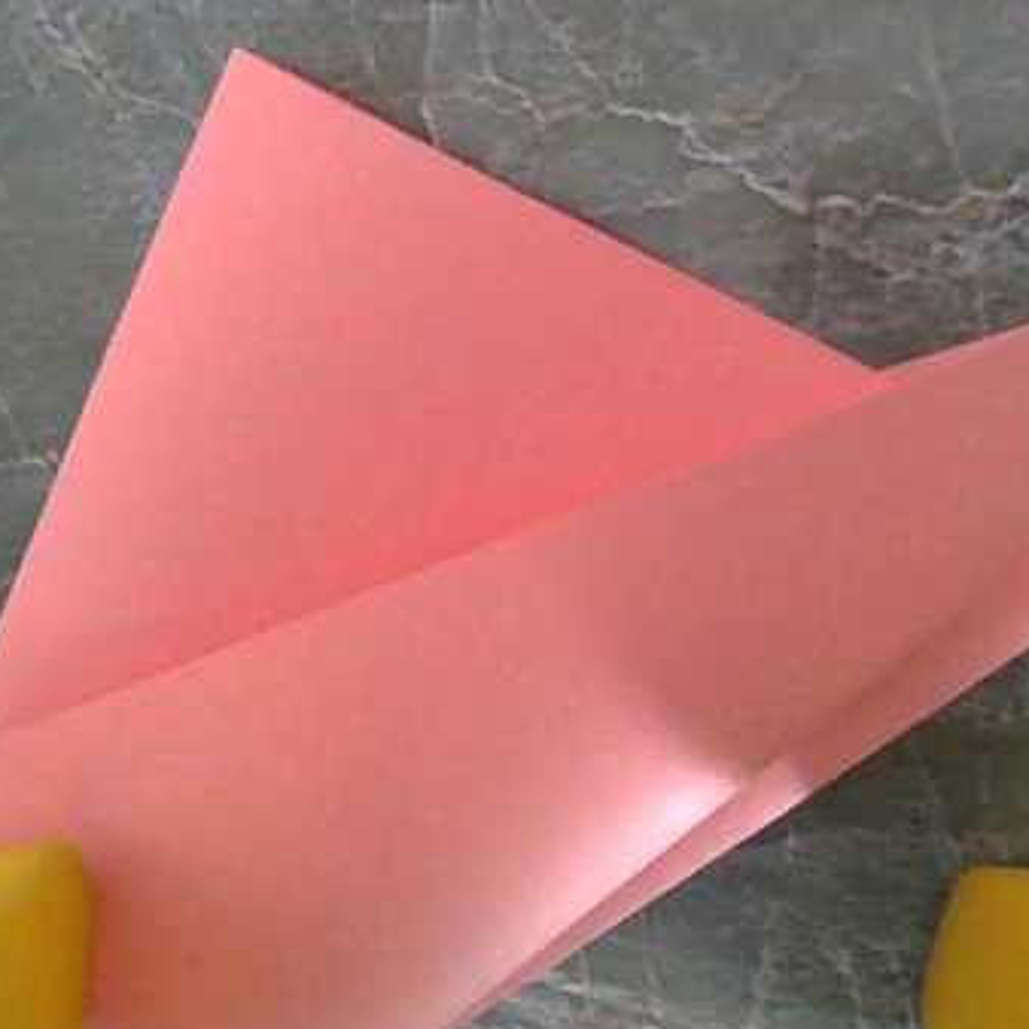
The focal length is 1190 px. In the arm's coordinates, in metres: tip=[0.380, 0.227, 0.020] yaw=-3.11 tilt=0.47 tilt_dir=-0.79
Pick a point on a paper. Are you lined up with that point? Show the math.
Paper: at (476, 567)
Going straight down, the gripper lands at: (537, 900)
Gap right in the image ~ -0.004 m
Gap up in the image ~ 0.027 m
Image right, in the arm's axes = (cos(yaw), sin(yaw)) = (cos(-3.11), sin(-3.11)) = (-1.000, -0.032)
Image up, in the arm's axes = (-sin(yaw), cos(yaw)) = (0.032, -1.000)
Move = gap right * image right + gap up * image up = -0.004 * (-1.000, -0.032) + 0.027 * (0.032, -1.000) = (0.005, -0.027) m
Target = tip + move = (0.380, 0.227) + (0.005, -0.027) = (0.385, 0.200) m
Distance to move = sqrt(0.005**2 + (-0.027)**2) = 0.027 m
Lined up (within 0.02 m)? 0.027 >= 0.02, so no
